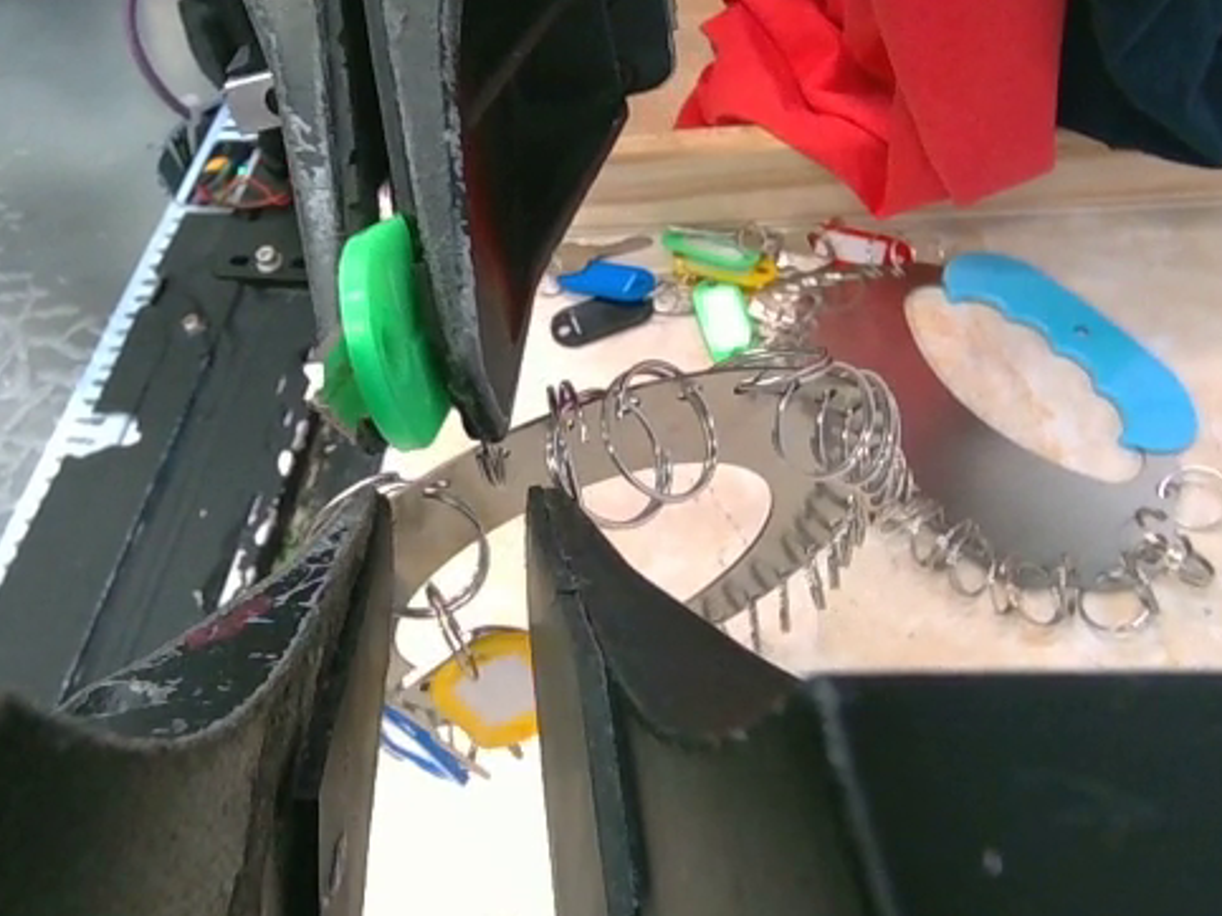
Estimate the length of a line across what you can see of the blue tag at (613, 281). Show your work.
Actual size ≈ 4.1 cm
Opposite edges: (569, 273), (653, 290)
Apparent size = √((653 - 569)² + (290 - 273)²) = 86 px
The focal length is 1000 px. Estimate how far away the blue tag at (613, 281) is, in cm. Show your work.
Depth = focal length × actual size / apparent size = 1000 × 4.1 / 86 = 47.7 cm
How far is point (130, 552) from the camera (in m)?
0.433
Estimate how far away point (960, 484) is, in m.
0.378
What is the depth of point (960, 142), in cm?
37.3
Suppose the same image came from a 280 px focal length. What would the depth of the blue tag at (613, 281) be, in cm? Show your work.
Depth = focal length × actual size / apparent size = 280 × 4.1 / 86 = 13.3 cm
